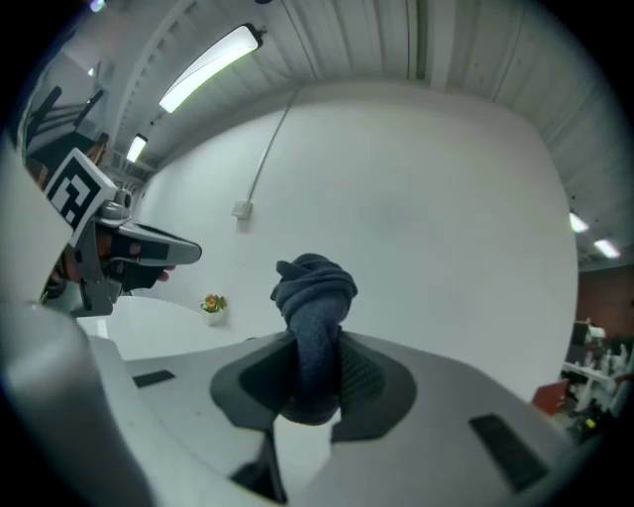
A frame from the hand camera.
Prompt: From the camera's point of view, is pixel (401, 352) more than 10 centimeters away?
1) No
2) Yes
Response: 1

Prompt: Depth check: which is nearer the camera, pixel (331, 318) or pixel (440, 203)?
1) pixel (440, 203)
2) pixel (331, 318)
Response: 2

Prompt: how far away is pixel (228, 142) from the camera in this shot
1) 96 centimeters
2) 53 centimeters
Response: 1

Prompt: Say how far pixel (228, 142) is from pixel (401, 352).
1) 35 centimeters
2) 154 centimeters
3) 323 centimeters
4) 73 centimeters
Response: 2

Prompt: At what distance from the camera does pixel (330, 369) appear?
1) 8 centimeters
2) 2 centimeters
3) 1 centimeter
4) 4 centimeters
Response: 1

